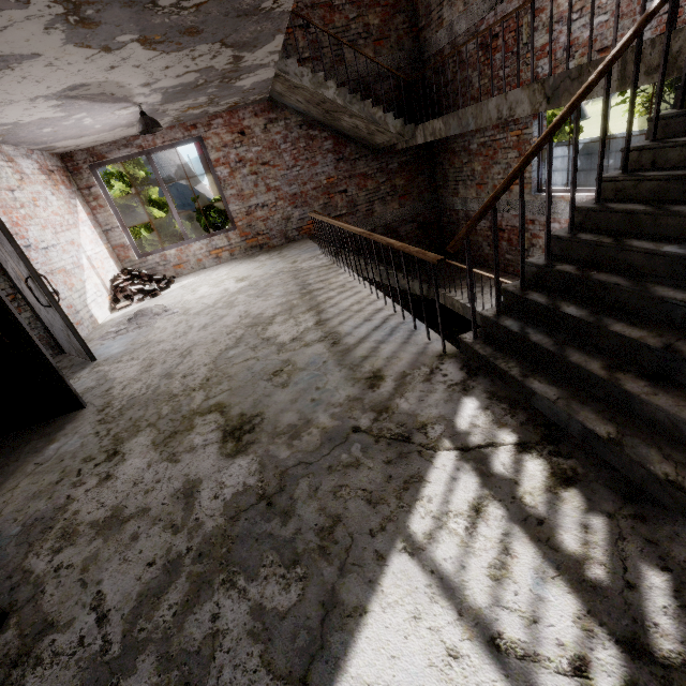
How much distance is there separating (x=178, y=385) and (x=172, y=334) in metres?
1.77

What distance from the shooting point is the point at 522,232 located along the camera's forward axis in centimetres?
235

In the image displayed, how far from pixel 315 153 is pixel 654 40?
7117mm

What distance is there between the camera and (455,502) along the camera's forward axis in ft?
5.48

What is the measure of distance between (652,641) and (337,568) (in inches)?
43.5

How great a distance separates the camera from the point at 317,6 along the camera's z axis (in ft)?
25.0

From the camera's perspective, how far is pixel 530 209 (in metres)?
6.84

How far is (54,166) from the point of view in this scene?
7.08 meters

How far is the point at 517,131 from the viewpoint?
6.50 m

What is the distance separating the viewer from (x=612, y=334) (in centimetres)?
186

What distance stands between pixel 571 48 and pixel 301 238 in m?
6.48

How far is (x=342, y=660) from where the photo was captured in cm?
125

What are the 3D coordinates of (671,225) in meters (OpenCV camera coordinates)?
(1.87, -0.67, 1.95)

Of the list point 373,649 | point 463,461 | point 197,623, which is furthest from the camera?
point 463,461

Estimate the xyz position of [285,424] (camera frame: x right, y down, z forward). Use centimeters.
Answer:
(-42, 60, 252)

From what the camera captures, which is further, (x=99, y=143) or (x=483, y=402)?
(x=99, y=143)

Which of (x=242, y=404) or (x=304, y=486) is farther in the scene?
(x=242, y=404)

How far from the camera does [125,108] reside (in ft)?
18.9

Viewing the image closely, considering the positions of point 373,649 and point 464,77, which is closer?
point 373,649

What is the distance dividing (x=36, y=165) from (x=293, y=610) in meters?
8.75

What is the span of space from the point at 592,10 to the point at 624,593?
4783mm

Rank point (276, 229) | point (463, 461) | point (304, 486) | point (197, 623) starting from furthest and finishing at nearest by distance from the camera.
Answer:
point (276, 229) → point (304, 486) → point (463, 461) → point (197, 623)

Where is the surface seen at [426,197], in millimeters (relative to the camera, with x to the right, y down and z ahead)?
(2399, -4195, 9906)
